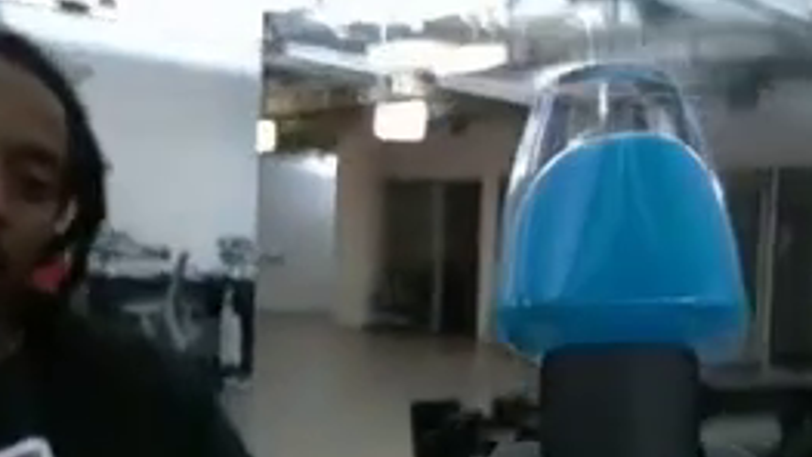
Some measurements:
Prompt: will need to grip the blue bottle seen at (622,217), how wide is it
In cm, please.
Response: Somewhere near 2.2 cm.

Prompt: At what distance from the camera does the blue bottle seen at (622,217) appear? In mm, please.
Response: About 94 mm.

